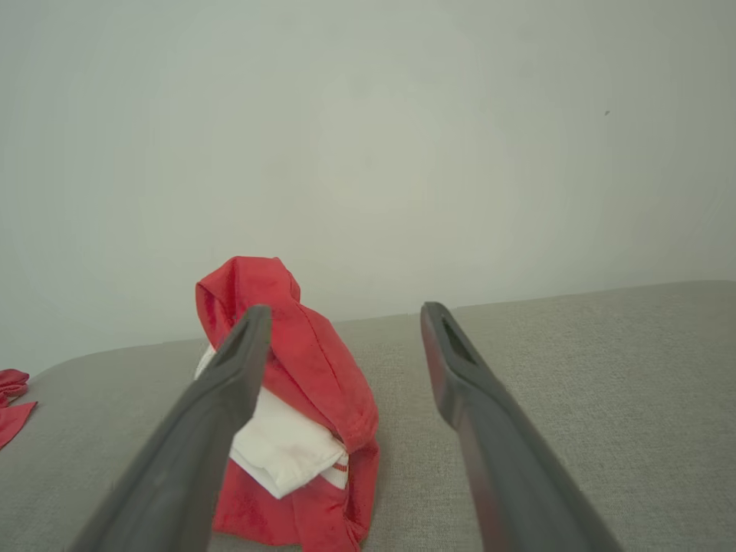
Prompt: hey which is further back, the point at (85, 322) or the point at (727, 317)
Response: The point at (85, 322).

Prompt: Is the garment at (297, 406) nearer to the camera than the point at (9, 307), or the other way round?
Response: The garment at (297, 406).

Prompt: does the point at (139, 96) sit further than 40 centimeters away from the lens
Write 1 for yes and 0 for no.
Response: 1

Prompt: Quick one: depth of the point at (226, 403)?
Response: 7.8 centimeters.

